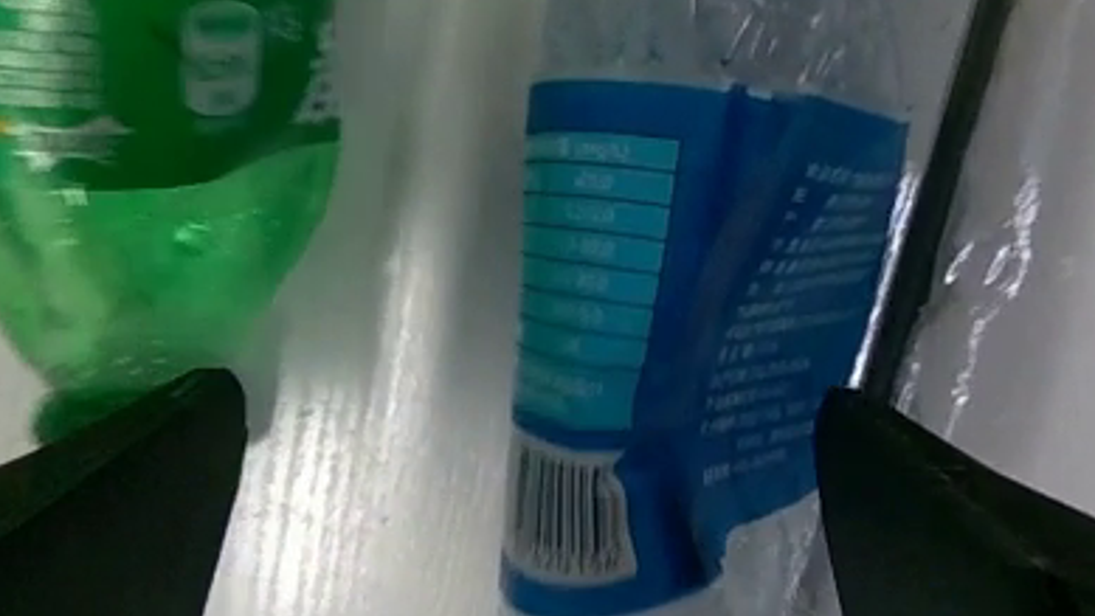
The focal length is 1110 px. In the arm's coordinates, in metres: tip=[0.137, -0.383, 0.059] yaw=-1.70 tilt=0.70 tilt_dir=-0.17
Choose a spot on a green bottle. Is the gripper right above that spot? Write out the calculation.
Green bottle: at (94, 21)
Going straight down, the gripper lands at: (523, 406)
Gap right in the image ≈ -0.049 m
Gap up in the image ≈ 0.050 m
Image right, in the arm's axes = (cos(yaw), sin(yaw)) = (cos(-1.70), sin(-1.70)) = (-0.129, -0.992)
Image up, in the arm's axes = (-sin(yaw), cos(yaw)) = (0.992, -0.129)
Move = gap right × image right + gap up × image up = -0.049 × (-0.129, -0.992) + 0.050 × (0.992, -0.129) = (0.056, 0.042) m
Goal = tip + move = (0.137, -0.383) + (0.056, 0.042) = (0.193, -0.341) m
Distance to move = √(0.056² + 0.042²) = 0.070 m
Lined up (within 0.02 m)? 0.070 ≥ 0.02, so no
